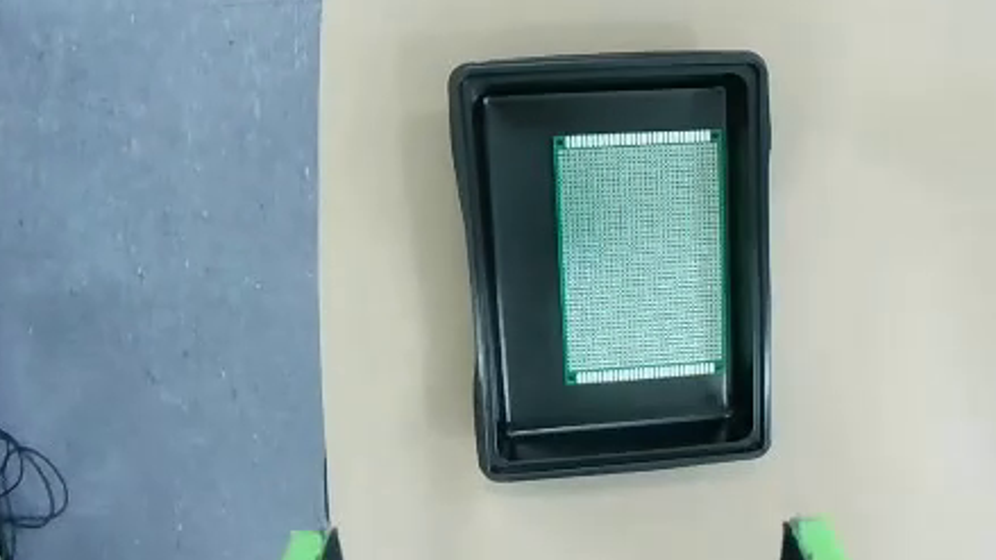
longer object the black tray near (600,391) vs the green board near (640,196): The black tray
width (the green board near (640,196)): 3.1 inches
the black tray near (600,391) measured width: 5.2 inches
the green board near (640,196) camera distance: 15.0 inches
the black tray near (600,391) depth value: 15.7 inches
